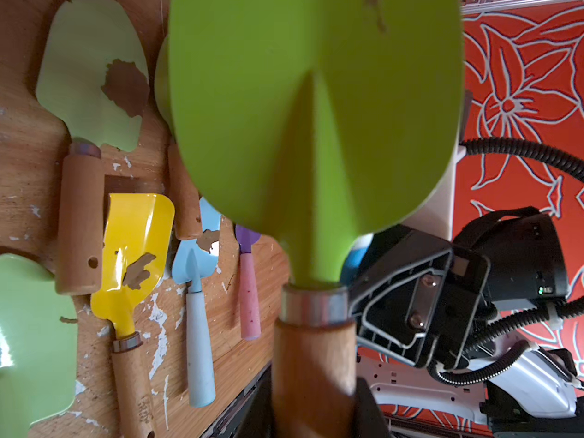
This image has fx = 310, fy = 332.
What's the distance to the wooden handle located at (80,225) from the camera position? Roughly 0.184 m.
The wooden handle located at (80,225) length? Roughly 0.080 m.
